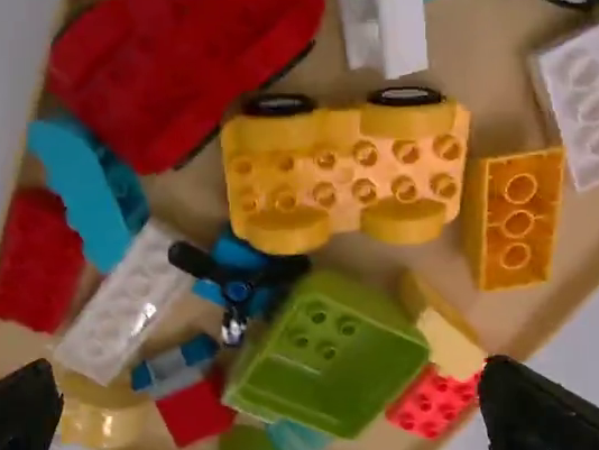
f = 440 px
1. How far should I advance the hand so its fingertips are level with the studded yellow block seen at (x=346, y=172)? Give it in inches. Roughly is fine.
That'd be 4 inches.
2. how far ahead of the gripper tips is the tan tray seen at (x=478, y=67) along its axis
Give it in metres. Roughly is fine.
0.12 metres ahead.
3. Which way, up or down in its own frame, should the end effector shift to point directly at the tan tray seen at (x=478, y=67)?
The gripper should go up.
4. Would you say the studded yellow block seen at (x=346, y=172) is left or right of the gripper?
Hmm, right.
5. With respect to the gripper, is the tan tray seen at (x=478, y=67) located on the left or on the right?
Right, as far as I can tell.
